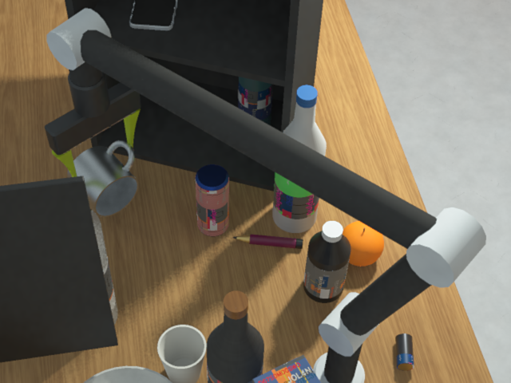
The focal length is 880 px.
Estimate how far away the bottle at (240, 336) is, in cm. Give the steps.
True size ≈ 6.8 cm
Edge pixels: (208, 336), (261, 336)
Apparent size = 261 - 208 = 53 px
Distance from the camera = focal length × true size / apparent size = 880 × 6.8 / 53 = 112.9 cm
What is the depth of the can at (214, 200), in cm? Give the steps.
True size ≈ 5.1 cm
Edge pixels: (196, 200), (228, 200)
Apparent size = 228 - 196 = 32 px
Distance from the camera = focal length × true size / apparent size = 880 × 5.1 / 32 = 140.2 cm
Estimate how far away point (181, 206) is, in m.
1.519
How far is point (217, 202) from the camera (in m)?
1.404
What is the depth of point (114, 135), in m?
1.597
